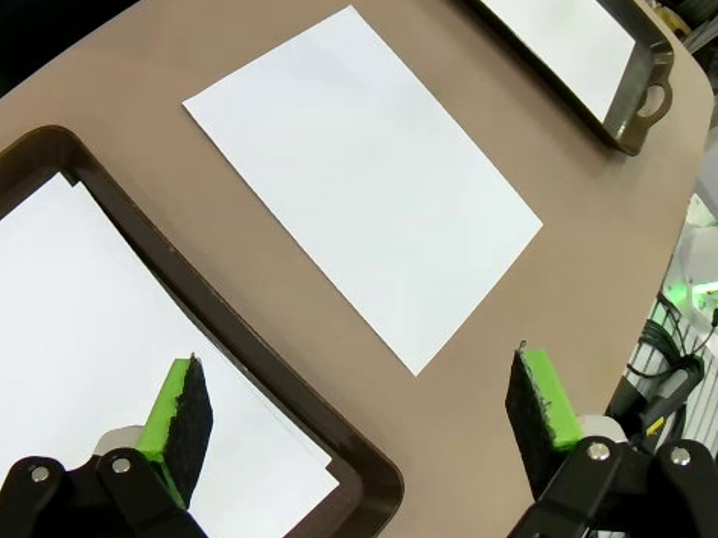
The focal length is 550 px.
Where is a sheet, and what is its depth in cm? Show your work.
Location: (330, 128)
Opposite edges: (266, 54), (479, 301)
Apparent size = sqrt((479 - 266)**2 + (301 - 54)**2) = 326 px
Physical size ~ 29.4 cm
Distance = focal length * physical size / apparent size = 550 * 29.4 / 326 = 49.6 cm
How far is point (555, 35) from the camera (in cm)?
64.0
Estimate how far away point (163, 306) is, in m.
0.375
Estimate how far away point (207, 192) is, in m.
0.422
